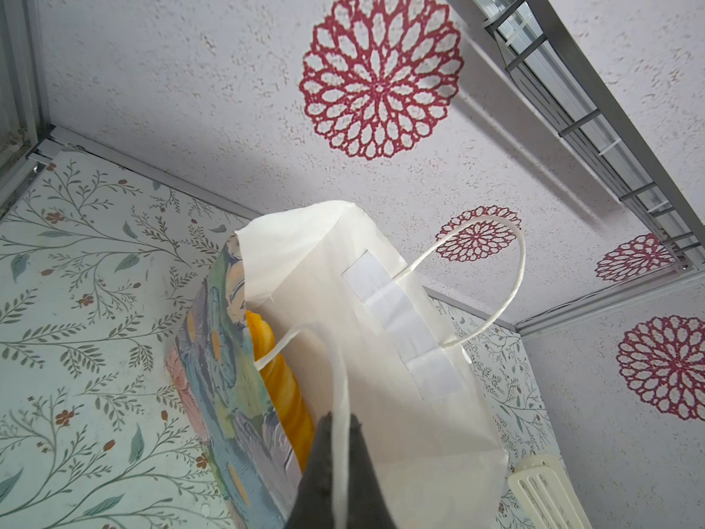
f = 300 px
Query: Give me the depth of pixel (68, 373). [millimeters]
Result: 285 mm
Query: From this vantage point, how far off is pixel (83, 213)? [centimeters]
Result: 35.9 cm
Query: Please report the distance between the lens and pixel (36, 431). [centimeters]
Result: 25.6 cm
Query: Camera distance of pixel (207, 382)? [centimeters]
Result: 23.8 cm
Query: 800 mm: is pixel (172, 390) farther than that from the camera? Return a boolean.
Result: false
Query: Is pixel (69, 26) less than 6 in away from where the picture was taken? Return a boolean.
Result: false
